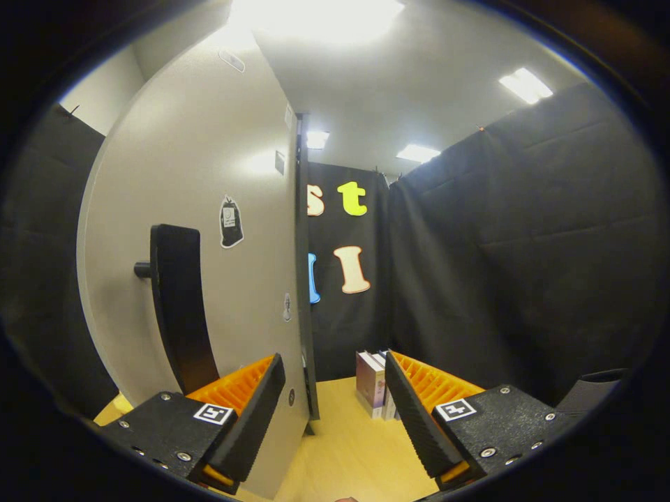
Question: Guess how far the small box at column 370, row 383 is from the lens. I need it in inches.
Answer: ~21.2 inches

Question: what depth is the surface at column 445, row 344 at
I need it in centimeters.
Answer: ~89.6 centimeters

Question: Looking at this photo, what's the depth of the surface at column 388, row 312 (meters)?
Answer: ~1.267 meters

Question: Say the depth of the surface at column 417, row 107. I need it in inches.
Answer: ~76.6 inches

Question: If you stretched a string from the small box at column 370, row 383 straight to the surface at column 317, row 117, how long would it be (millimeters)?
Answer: ~2852 millimeters

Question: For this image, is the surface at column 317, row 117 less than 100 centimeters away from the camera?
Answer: no

